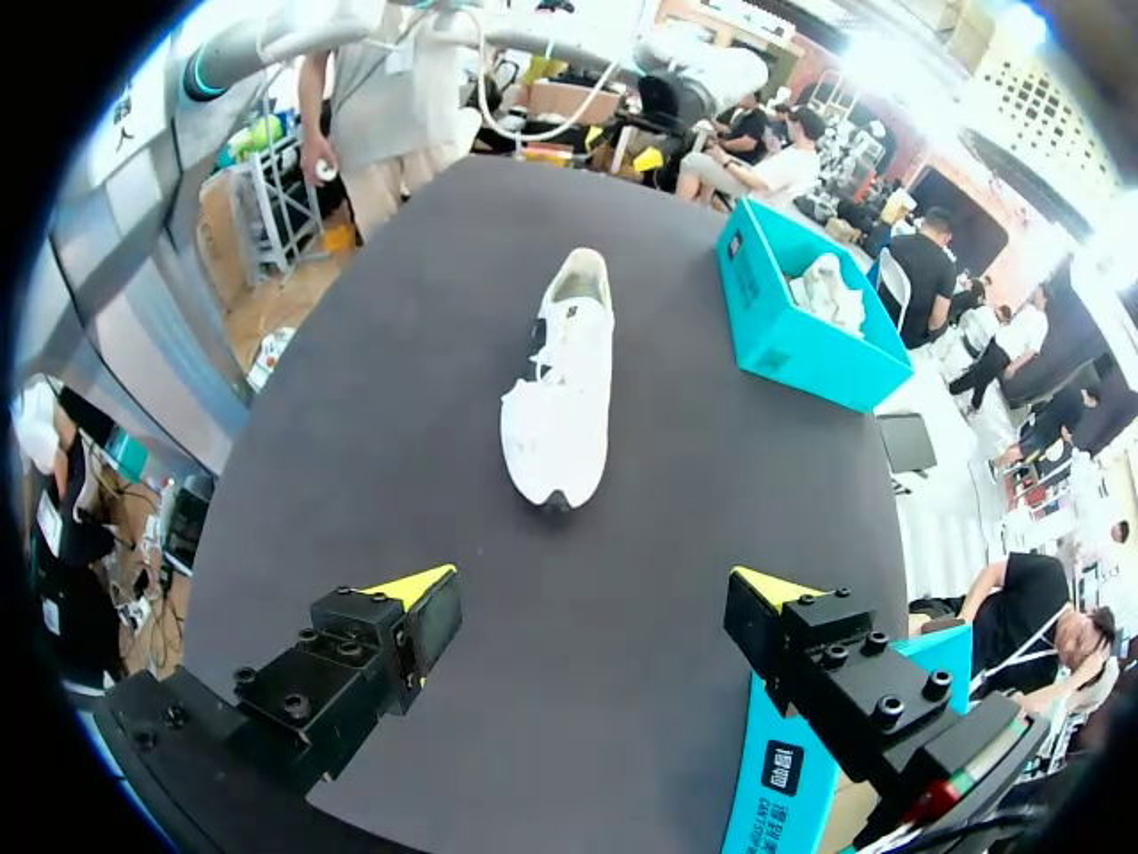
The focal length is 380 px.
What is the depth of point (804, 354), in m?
0.474
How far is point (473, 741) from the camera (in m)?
0.240
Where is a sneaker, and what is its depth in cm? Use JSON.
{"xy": [560, 381], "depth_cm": 34.9}
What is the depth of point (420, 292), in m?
0.466
